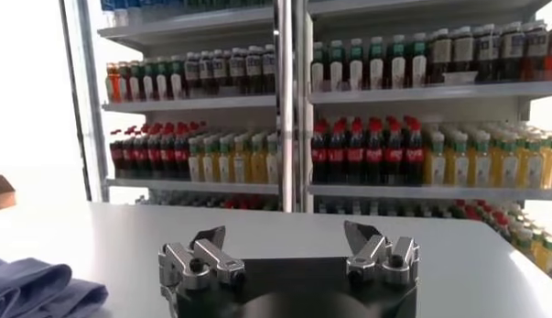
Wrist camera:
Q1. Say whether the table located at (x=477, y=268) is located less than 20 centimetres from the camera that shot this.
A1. no

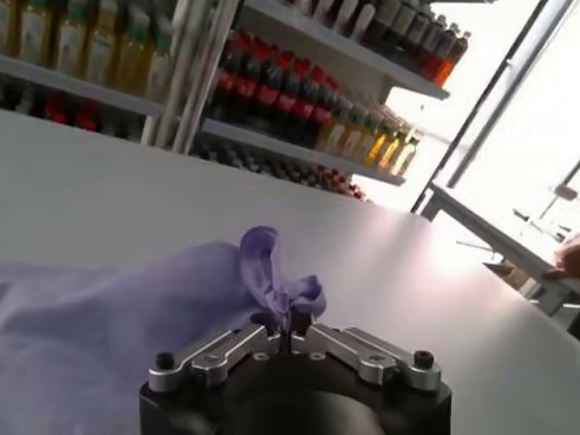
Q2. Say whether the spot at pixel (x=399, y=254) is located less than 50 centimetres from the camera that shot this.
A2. no

